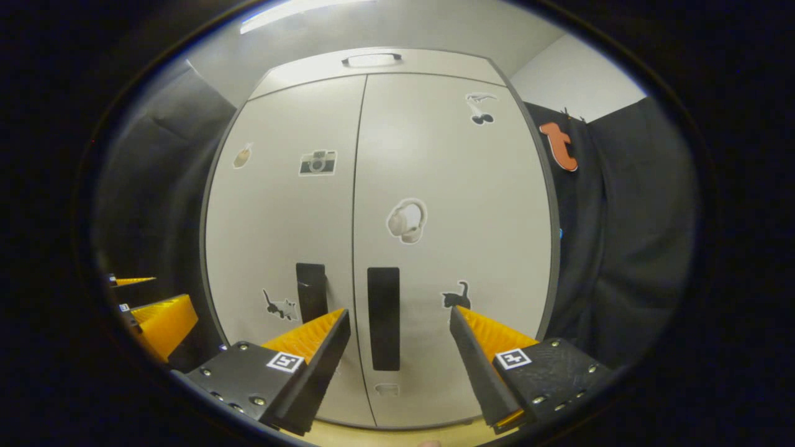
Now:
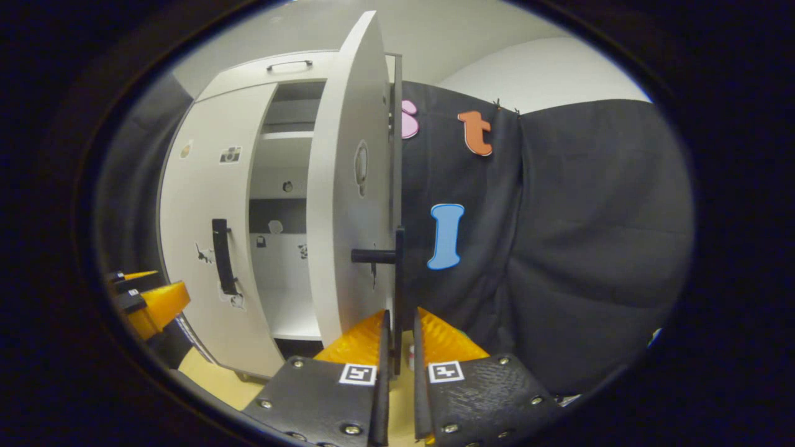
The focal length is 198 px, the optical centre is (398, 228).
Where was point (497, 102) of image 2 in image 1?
[565, 111]
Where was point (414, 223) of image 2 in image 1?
hidden
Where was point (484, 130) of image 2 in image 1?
[566, 143]
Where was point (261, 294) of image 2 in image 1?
hidden
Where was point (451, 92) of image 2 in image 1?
[526, 102]
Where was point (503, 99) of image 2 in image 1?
[568, 107]
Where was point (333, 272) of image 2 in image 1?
moved
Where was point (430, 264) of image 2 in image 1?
hidden
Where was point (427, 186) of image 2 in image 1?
hidden
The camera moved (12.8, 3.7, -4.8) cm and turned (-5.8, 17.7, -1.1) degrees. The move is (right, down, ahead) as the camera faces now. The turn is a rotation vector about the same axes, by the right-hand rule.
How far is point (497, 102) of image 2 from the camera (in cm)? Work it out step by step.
Match in image 1: (565, 111)
Lens distortion: too large to triangulate
Estimated depth ~ 71.3 cm
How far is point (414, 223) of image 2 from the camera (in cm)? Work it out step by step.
Match in image 1: hidden, so can't triangulate
Estimated depth ~ 63.6 cm
